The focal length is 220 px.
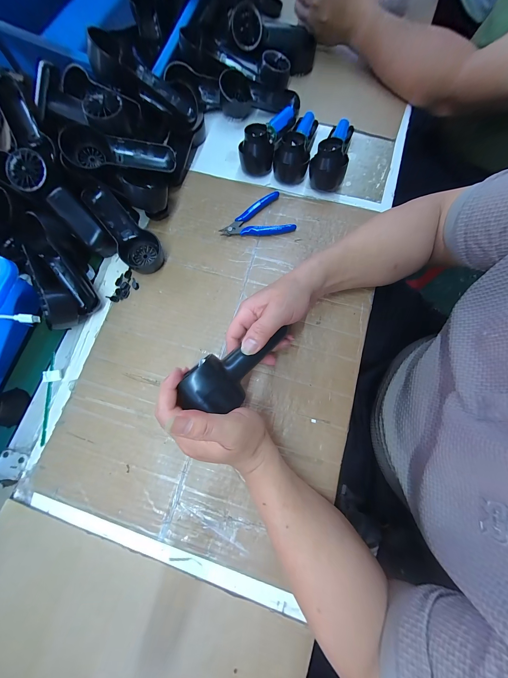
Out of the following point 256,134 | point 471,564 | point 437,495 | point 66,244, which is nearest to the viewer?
point 471,564

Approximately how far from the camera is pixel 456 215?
26.3cm

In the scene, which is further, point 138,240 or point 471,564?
point 138,240

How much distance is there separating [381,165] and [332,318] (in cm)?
31.7

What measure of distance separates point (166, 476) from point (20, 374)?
28.8 cm

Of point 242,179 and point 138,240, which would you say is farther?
point 242,179

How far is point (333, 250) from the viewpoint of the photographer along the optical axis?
281 mm

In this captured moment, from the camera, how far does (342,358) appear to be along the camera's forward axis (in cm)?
32.1

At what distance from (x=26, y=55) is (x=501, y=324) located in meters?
0.843

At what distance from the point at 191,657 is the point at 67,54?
87.9cm

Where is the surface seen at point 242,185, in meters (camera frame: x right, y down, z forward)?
(-0.020, -0.280, 0.399)

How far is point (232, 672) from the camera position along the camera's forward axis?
0.241 meters

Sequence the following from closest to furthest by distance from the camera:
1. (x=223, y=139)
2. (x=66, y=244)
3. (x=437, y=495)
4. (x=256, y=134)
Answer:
(x=437, y=495)
(x=66, y=244)
(x=256, y=134)
(x=223, y=139)

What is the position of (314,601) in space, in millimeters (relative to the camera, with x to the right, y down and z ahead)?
(56, 244, 204)

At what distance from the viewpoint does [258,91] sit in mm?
412

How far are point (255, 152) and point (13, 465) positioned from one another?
59.0cm

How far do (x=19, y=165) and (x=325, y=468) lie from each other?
583mm

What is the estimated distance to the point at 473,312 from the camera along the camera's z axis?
0.859 ft

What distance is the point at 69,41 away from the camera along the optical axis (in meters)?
0.573

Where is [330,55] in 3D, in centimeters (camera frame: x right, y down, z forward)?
(16.7, -61.4, 47.7)

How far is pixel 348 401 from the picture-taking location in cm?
30.8

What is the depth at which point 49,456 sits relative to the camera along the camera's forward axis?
0.973 feet
